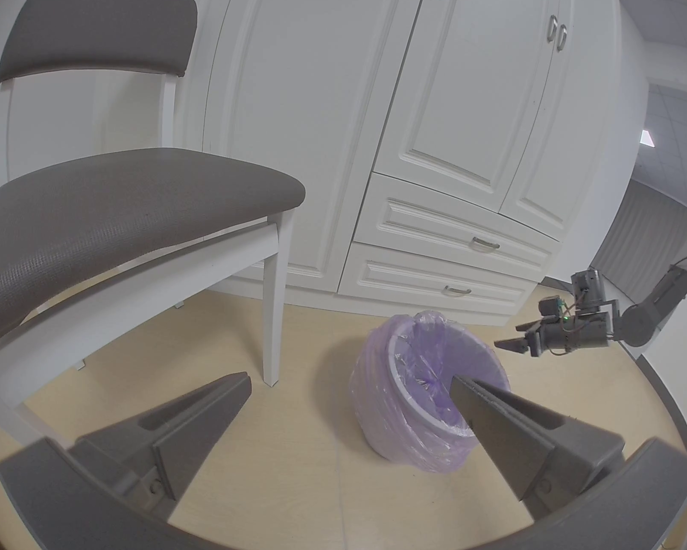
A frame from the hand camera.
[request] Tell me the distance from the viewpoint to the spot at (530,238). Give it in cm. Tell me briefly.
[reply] Depth: 59.0 cm.
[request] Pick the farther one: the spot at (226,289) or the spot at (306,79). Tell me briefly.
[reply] Probably the spot at (226,289).
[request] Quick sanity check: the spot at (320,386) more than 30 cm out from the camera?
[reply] yes
